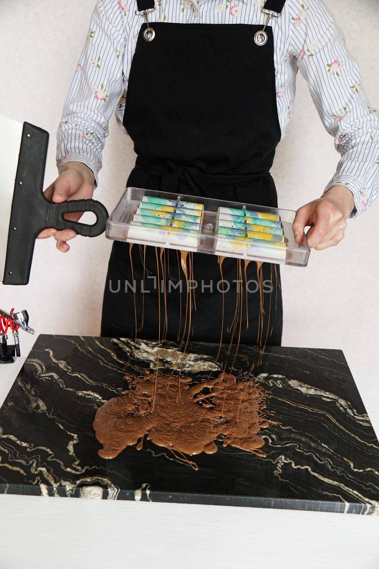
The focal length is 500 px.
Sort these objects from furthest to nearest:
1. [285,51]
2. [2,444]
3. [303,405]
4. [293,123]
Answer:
[293,123]
[285,51]
[303,405]
[2,444]

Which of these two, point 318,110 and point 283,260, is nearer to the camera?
point 283,260

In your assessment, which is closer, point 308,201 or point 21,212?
point 21,212

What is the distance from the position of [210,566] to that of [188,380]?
1.36 ft

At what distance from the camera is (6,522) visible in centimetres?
79

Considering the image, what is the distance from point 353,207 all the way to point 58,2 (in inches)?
54.0

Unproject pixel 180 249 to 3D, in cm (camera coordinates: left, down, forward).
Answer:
(2, -7, 96)

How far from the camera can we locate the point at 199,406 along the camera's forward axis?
102 cm

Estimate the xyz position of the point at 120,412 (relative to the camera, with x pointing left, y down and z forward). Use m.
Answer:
(0.13, 0.25, 0.98)

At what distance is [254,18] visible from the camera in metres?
1.22

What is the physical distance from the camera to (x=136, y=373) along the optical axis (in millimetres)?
1117

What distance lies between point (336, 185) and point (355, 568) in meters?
0.76

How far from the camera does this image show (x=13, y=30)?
1839 mm

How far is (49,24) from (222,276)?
122 centimetres

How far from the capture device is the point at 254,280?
4.39 feet

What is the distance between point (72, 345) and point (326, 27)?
3.24 feet

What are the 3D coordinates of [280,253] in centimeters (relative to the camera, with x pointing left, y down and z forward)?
(-18, -6, 96)

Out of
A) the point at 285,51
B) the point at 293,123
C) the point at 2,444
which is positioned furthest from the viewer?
the point at 293,123

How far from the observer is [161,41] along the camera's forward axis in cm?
123

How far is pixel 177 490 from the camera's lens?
811 mm

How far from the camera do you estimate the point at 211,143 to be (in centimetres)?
125

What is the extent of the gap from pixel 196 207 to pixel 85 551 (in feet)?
2.29
